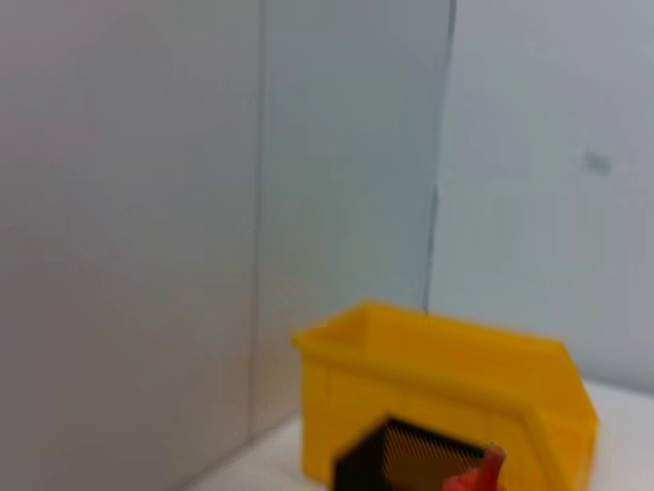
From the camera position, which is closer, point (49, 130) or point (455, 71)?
point (49, 130)

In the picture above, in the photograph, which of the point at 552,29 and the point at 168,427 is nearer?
the point at 168,427

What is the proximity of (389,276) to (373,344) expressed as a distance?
0.193 metres

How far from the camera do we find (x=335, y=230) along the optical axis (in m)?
0.632

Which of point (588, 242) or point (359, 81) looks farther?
point (588, 242)

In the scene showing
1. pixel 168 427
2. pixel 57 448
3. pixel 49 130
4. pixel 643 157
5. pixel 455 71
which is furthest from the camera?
pixel 455 71

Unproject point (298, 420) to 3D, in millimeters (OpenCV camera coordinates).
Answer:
(-21, 169, 610)

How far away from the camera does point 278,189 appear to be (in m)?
0.535

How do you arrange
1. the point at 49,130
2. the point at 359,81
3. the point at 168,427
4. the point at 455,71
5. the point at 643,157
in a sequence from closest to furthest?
the point at 49,130
the point at 168,427
the point at 359,81
the point at 643,157
the point at 455,71

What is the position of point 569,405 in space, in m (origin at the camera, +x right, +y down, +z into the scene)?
(0.204, 0.129, 0.514)

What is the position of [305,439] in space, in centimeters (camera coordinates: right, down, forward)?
(-1.2, 15.3, 50.0)

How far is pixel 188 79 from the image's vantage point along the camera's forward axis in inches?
16.71

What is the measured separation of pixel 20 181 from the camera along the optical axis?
1.095 feet

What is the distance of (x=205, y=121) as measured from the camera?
44.6cm

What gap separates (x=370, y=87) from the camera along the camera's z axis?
2.131ft

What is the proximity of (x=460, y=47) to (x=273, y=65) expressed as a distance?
0.396m

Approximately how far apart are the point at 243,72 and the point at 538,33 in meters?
0.460

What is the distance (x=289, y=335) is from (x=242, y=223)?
138 mm

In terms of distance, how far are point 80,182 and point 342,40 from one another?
31.8cm

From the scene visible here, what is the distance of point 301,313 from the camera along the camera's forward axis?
59.9 centimetres

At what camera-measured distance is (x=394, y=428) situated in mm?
383

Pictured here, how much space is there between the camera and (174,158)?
0.424 meters

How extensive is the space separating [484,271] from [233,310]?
1.459 ft
